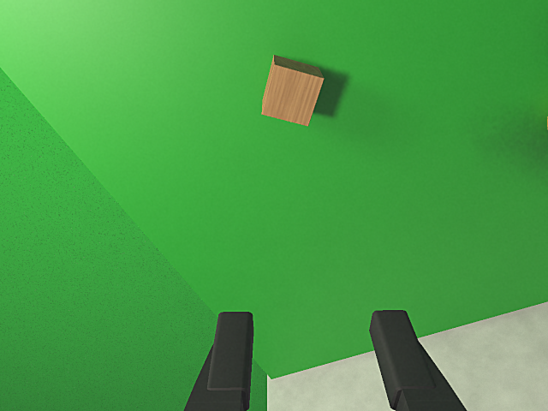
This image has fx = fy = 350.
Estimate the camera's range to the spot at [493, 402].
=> 51.0 centimeters
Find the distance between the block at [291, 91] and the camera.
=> 33.8 centimeters
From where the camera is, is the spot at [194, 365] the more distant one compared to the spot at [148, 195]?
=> yes
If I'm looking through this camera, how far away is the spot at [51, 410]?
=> 200.7 centimeters
